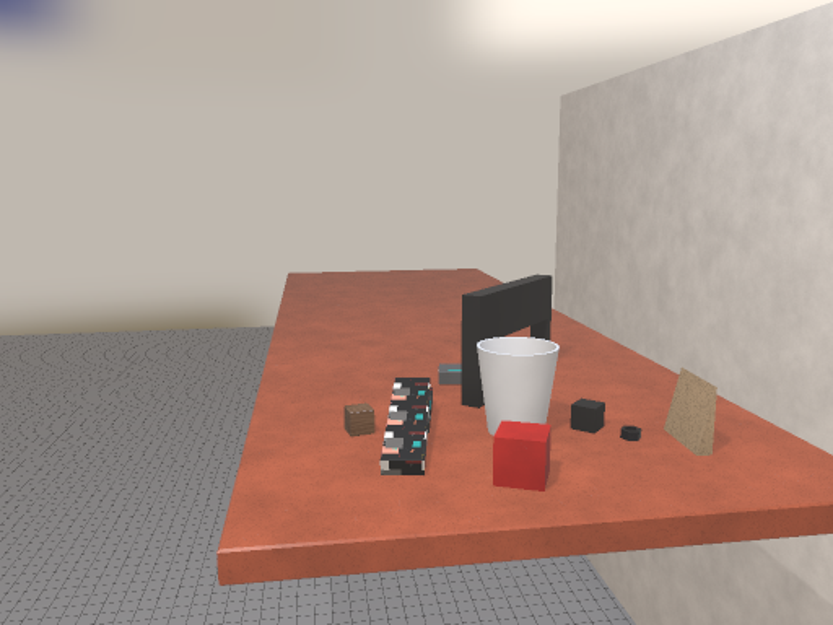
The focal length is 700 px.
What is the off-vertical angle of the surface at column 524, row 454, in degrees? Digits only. 0
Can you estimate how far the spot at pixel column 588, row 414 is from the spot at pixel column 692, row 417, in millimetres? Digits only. 105
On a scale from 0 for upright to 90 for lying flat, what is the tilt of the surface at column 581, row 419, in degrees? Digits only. 0
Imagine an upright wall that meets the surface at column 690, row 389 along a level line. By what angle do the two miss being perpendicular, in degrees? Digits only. 77
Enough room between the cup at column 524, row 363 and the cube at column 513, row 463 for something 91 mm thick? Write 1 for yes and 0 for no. 0
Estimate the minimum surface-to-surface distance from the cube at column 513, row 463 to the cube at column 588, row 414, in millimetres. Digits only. 119
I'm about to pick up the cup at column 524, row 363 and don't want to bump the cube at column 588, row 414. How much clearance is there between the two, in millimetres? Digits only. 26
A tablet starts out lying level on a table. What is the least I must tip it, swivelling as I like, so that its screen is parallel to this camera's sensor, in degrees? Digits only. 79
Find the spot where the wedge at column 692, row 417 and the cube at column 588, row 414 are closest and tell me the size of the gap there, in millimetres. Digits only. 63
